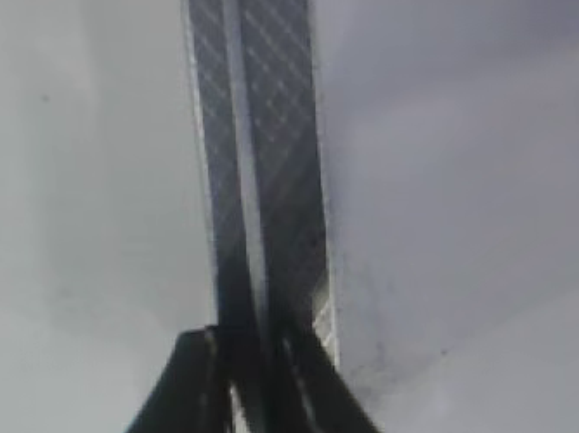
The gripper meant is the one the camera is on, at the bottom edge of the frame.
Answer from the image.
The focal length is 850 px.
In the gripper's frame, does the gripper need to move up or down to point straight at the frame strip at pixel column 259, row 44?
up

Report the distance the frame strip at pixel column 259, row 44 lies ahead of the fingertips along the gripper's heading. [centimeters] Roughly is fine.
2

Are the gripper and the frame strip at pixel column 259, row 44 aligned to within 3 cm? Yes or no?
No

